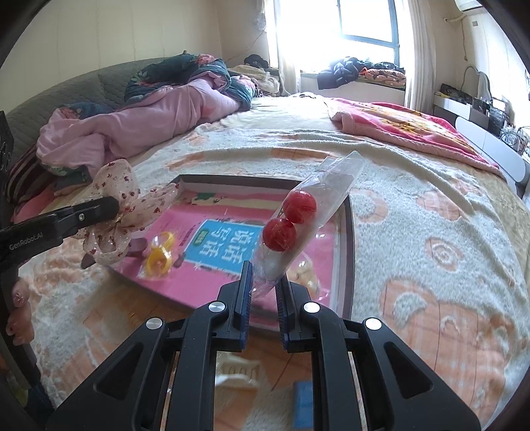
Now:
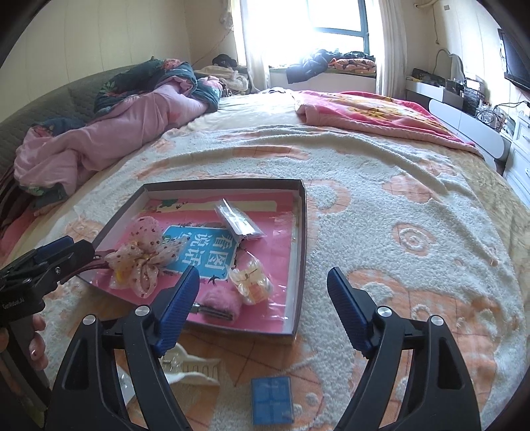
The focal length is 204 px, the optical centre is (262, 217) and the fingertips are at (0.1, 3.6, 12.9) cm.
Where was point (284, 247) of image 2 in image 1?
[327, 251]
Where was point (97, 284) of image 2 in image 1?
[123, 272]
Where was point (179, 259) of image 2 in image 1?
[218, 255]
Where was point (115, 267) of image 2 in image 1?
[146, 257]
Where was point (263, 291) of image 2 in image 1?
[311, 293]
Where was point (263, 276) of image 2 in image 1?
[315, 277]
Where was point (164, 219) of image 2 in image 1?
[201, 212]
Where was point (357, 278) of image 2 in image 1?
[395, 287]
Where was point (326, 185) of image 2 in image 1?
[364, 194]
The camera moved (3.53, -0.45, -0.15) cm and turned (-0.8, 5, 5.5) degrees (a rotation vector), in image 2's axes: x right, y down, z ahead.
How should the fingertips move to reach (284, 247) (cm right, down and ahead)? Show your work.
Same point in image 1: (327, 251)
Lens distortion: too large to triangulate
Depth ≈ 24.8 cm
Right of the camera = (x - centre x) · depth / focal length = (284 - 262) · 24.8 / 204 = 2.7 cm
Down from the camera = (y - centre y) · depth / focal length = (247 - 217) · 24.8 / 204 = 3.6 cm
From the fingertips = (right, down, depth) - fingertips = (2.7, 3.6, 24.8) - (0.1, 3.6, 12.9) = (2.6, 0.0, 11.9) cm
Would closing now pinch that exact spot? no
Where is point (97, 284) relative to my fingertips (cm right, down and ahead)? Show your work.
Same point in image 1: (123, 272)
Lens distortion: too large to triangulate
Depth ≈ 21.1 cm
Right of the camera ≈ -24.0 cm
Down from the camera ≈ 9.7 cm
From the fingertips = (right, down, depth) - fingertips = (-24.0, 9.7, 21.1) - (0.1, 3.6, 12.9) = (-24.1, 6.1, 8.2) cm
Would closing now pinch that exact spot? no
